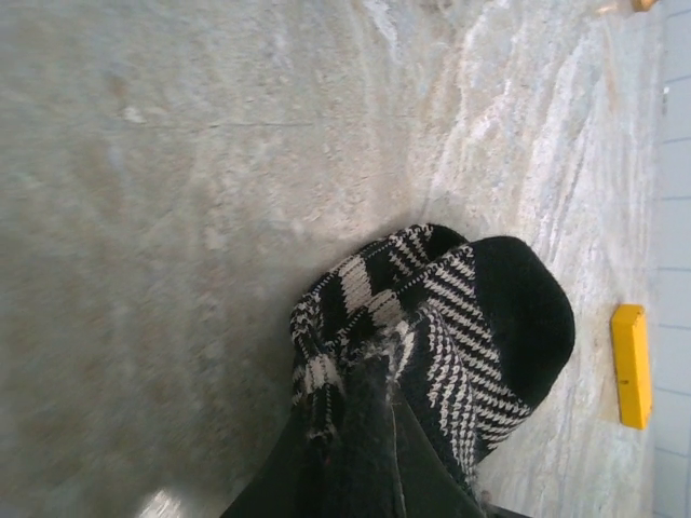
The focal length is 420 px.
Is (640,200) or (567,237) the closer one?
(567,237)

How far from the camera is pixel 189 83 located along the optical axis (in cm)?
9.1

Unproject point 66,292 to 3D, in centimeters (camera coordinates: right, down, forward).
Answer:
(-5.1, 0.6, 7.6)

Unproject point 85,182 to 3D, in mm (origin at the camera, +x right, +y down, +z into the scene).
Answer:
(-48, -15, 78)

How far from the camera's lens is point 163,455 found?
8.9 centimetres

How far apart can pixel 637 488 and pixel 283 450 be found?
0.43 meters

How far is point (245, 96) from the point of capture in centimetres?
10.0

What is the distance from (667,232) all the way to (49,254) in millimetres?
572

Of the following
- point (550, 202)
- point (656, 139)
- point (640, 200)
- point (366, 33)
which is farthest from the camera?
point (656, 139)

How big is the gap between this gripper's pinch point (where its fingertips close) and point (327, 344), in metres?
0.02

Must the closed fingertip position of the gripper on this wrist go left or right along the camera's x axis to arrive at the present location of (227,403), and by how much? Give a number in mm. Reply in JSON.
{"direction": "left", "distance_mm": 29}

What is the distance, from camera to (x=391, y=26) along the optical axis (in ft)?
0.45

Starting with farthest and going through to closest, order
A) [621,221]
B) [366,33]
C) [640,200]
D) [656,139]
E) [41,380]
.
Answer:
[656,139], [640,200], [621,221], [366,33], [41,380]

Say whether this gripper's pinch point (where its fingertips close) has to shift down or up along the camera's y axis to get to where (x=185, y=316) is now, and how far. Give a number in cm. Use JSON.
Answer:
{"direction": "up", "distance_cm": 2.1}

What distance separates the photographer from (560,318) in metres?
0.14

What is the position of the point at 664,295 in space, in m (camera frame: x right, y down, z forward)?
(0.355, 0.038, 0.464)

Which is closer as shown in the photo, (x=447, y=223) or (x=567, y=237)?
(x=447, y=223)

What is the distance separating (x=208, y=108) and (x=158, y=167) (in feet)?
0.06

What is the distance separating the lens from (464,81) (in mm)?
166

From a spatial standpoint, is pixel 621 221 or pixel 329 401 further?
pixel 621 221

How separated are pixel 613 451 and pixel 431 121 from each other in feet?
1.00

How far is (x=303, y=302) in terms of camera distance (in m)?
0.11

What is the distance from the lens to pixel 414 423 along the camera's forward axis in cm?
7.3

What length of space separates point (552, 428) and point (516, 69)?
0.19 metres

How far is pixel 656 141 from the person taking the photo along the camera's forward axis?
0.40m

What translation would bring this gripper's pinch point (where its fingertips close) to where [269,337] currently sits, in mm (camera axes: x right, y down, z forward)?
(-20, -14, 11)

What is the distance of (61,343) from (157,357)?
0.70 inches
